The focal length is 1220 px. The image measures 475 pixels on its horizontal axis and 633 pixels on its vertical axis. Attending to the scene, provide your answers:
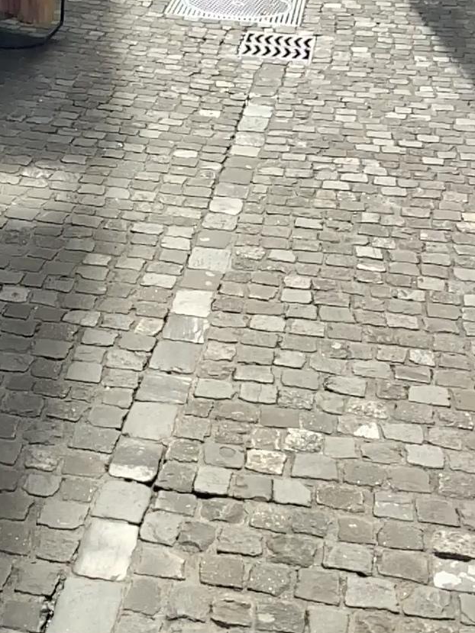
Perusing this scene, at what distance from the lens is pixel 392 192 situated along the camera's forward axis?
453cm

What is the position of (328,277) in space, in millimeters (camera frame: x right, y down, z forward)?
(281, -122, 3807)

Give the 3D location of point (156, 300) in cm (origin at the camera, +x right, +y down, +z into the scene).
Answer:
(-24, -5, 356)

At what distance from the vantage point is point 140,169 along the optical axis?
15.0 ft

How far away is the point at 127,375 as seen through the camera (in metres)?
3.15

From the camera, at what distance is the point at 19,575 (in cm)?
239

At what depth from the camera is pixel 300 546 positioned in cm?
255

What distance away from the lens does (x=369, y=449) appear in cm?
291

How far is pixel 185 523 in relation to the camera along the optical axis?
2585 mm

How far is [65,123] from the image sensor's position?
492 cm

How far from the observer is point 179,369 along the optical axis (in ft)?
10.5
